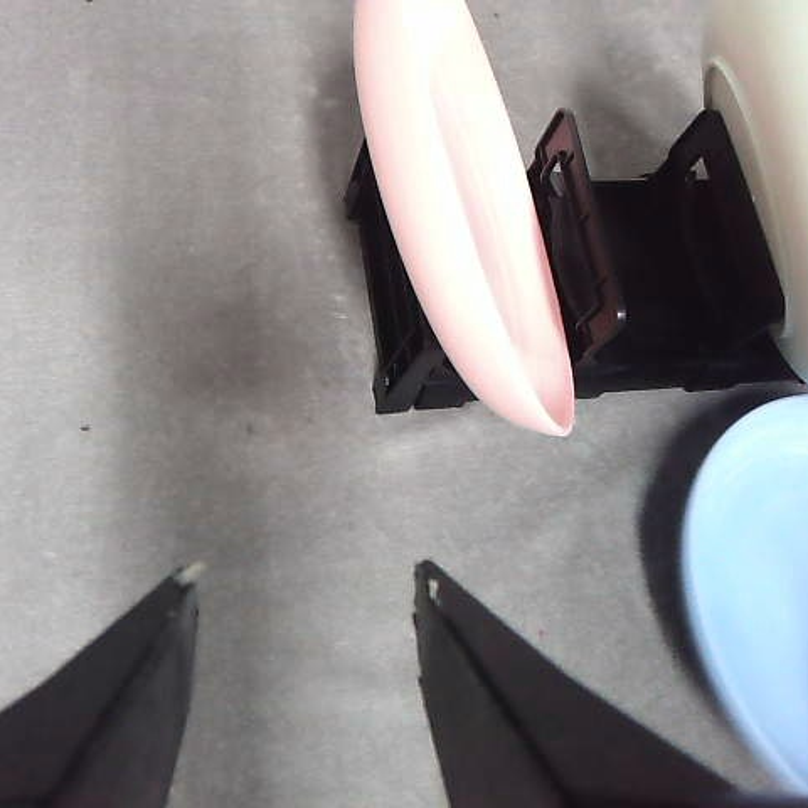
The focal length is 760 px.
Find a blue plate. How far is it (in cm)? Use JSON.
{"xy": [760, 505], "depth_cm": 36.6}
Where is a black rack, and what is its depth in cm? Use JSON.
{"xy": [670, 295], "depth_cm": 38.4}
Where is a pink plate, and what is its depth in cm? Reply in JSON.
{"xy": [435, 116], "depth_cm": 22.6}
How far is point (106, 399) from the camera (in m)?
0.349
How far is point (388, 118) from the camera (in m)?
0.227
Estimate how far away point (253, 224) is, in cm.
39.1
